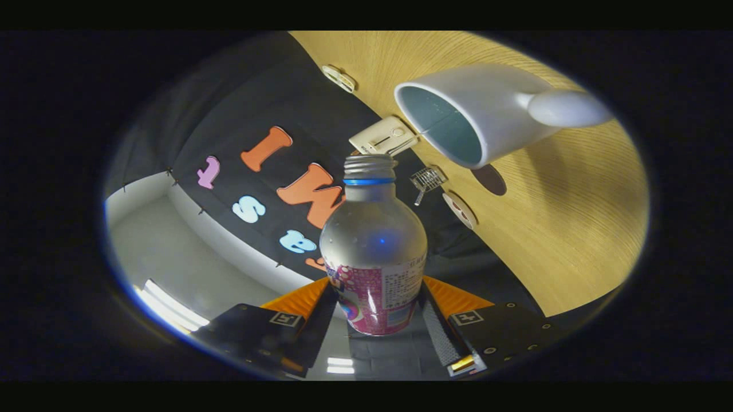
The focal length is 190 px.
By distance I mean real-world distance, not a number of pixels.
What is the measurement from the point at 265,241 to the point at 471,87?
4.273 feet

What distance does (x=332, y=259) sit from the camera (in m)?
0.10

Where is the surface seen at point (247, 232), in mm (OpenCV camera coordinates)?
(-804, 136, 1025)

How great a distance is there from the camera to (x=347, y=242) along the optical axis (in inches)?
3.78

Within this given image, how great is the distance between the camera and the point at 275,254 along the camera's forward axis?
1185 millimetres

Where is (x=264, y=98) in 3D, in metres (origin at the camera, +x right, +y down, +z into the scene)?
(-0.467, -0.582, 0.571)

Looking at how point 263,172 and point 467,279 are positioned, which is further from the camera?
point 467,279

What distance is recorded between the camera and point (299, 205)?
3.190 feet

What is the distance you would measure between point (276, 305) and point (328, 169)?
849mm

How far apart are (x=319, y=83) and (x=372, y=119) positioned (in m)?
0.31

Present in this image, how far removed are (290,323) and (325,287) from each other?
53 millimetres

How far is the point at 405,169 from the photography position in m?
0.92

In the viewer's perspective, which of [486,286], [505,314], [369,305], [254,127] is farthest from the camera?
[486,286]

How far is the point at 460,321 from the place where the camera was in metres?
0.07

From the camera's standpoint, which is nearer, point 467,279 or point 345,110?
point 345,110

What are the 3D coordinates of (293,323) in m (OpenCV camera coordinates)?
(-0.038, 0.061, 0.071)

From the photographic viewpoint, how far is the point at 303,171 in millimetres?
851

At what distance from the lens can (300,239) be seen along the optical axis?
1.13 metres

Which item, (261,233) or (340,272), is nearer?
(340,272)

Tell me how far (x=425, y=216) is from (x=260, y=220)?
1.03 metres

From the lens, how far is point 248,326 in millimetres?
60

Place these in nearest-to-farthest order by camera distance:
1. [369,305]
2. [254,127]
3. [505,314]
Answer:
[505,314] → [369,305] → [254,127]

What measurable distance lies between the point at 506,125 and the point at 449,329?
0.415 feet
